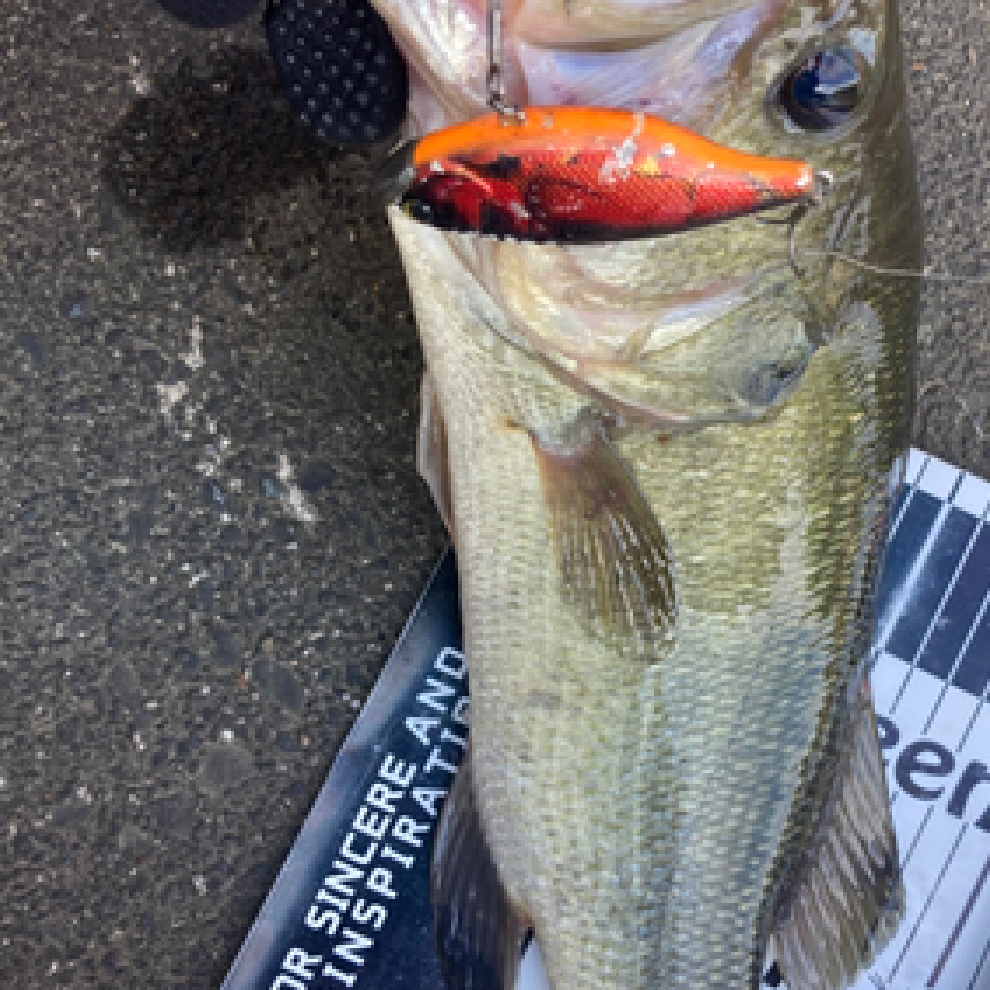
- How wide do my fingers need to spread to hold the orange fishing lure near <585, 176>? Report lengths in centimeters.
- 1.9 cm
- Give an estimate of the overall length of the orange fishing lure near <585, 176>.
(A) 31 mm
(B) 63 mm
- B
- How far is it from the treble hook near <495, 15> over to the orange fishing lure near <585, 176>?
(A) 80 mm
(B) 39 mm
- B
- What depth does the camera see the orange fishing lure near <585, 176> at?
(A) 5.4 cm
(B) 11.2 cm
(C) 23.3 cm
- C
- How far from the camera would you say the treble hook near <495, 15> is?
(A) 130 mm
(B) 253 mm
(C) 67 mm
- B
